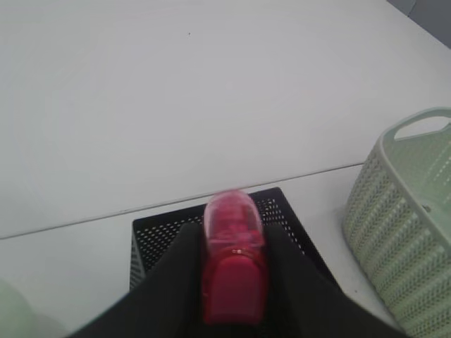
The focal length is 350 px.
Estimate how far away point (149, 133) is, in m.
0.329
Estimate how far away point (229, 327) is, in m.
0.097
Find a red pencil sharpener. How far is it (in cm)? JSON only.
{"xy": [234, 264], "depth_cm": 9.2}
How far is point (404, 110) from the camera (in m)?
0.456
